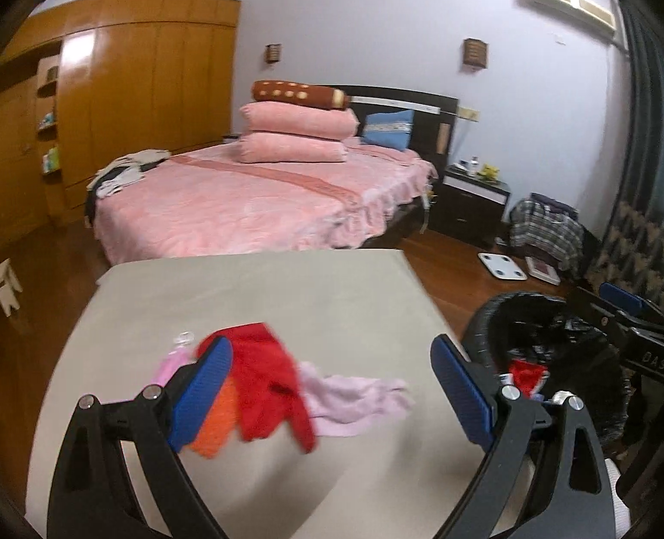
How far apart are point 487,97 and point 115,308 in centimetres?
239.8

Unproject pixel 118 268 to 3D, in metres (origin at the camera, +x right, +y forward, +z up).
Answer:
(-0.422, 0.398, 0.002)

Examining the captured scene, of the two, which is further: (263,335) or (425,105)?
(425,105)

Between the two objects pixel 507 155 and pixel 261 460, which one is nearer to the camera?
pixel 261 460

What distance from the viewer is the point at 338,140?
1.392 metres

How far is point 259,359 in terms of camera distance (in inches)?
9.84

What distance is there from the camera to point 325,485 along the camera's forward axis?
0.172m

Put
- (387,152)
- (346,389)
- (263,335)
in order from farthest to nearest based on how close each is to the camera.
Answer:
(387,152), (263,335), (346,389)

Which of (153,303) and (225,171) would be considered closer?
(153,303)

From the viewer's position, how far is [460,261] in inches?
60.51

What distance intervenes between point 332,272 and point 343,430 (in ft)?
0.873

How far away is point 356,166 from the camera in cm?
139.5

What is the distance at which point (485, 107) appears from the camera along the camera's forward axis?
152.5 centimetres

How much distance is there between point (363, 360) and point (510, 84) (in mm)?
2279

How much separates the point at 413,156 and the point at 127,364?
2.003 meters

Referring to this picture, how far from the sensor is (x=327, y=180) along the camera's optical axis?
1116mm

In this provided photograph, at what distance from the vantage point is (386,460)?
0.194m

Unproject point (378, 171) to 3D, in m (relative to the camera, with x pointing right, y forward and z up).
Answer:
(0.252, 1.363, 0.532)

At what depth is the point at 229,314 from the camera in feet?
1.117

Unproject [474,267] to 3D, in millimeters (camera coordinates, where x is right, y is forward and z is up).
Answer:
(891, 1488, 13)

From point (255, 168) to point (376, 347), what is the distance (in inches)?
45.06

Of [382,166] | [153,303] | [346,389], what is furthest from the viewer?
[382,166]

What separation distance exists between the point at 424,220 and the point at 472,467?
1.777m
